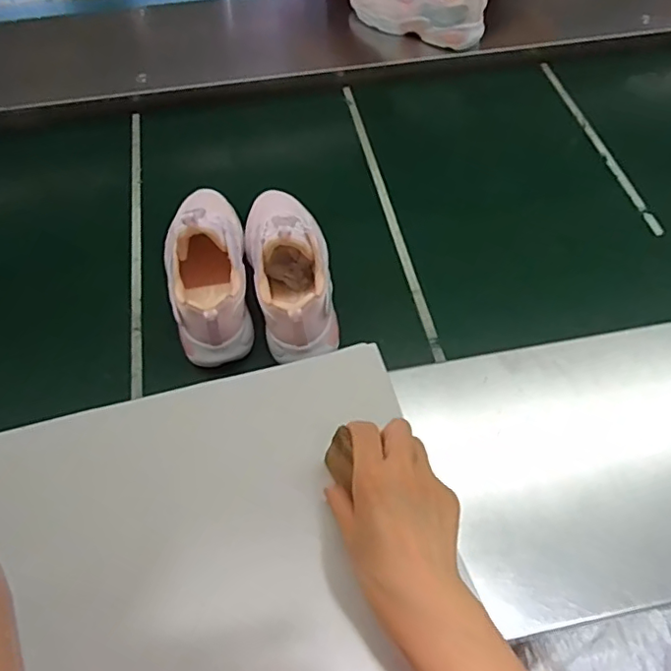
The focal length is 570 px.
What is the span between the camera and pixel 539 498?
0.51m

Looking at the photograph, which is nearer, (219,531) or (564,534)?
(219,531)

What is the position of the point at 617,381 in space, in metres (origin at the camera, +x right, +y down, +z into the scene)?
(0.273, 0.043, 0.564)

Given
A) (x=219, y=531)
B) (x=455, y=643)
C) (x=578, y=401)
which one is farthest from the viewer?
(x=578, y=401)

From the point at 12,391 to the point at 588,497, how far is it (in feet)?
4.54

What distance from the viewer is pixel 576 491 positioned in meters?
0.51

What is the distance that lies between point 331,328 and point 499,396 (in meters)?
0.17

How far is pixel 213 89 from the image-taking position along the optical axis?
2.561ft

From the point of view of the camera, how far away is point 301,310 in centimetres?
51.7

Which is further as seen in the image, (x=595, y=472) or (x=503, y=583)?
(x=595, y=472)

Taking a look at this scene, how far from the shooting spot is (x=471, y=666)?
0.31 m

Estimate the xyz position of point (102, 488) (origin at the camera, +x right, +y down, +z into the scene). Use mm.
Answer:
(-182, 118, 441)

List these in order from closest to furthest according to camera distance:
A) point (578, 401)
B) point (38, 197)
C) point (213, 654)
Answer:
1. point (213, 654)
2. point (578, 401)
3. point (38, 197)

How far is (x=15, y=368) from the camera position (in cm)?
139.7

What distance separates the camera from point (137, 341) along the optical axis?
0.60m

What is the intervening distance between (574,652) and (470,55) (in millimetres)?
787

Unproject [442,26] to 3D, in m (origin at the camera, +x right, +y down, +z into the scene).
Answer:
(0.154, -0.453, 0.806)

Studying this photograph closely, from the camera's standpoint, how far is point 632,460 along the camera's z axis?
1.729ft

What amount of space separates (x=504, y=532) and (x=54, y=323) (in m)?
1.25

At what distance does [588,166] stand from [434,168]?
0.667 feet

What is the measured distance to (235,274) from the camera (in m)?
0.56

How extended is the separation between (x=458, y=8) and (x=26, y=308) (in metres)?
1.14
